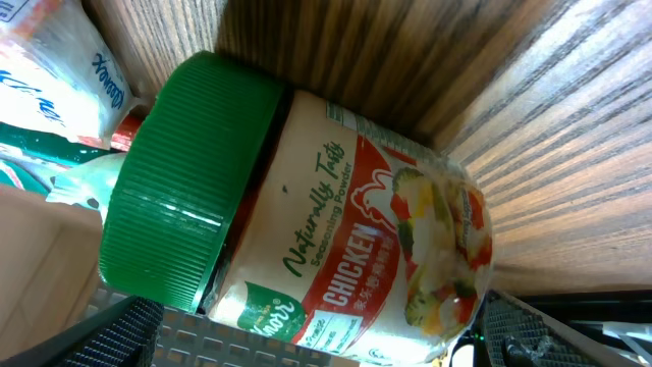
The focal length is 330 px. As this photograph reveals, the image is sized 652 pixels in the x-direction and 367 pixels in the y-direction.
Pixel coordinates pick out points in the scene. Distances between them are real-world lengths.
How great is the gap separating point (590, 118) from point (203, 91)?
95mm

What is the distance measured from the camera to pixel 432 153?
97 millimetres

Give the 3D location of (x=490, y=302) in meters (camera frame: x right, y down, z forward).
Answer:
(0.047, 0.033, 0.091)

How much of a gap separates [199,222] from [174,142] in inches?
0.68

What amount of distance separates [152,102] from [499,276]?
0.252 m

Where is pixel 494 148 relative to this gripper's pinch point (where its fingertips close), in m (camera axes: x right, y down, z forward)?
(0.054, -0.046, 0.009)

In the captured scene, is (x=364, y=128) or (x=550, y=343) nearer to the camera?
(x=550, y=343)

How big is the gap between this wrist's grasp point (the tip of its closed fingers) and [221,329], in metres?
0.402

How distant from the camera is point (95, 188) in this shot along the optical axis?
0.112 m

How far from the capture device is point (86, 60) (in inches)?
3.50

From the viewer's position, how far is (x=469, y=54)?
0.075 m

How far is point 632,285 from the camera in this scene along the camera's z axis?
194 millimetres

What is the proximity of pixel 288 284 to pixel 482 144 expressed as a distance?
0.074 m

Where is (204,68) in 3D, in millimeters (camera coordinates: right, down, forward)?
(-27, -26, 76)

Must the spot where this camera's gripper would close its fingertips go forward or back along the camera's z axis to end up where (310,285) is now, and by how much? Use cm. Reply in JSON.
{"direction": "back", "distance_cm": 2.2}

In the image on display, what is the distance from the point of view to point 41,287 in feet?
2.358

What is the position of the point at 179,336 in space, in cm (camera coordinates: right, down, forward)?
(-18.7, 20.2, 42.8)

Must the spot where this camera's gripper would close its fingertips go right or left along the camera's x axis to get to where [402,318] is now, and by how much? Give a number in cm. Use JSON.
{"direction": "right", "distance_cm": 2.0}

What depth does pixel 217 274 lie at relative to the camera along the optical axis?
72mm

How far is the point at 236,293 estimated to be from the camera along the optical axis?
7.2 cm

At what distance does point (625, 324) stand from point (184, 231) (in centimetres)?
25.8

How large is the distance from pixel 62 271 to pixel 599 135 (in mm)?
945

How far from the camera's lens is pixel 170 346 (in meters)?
0.422
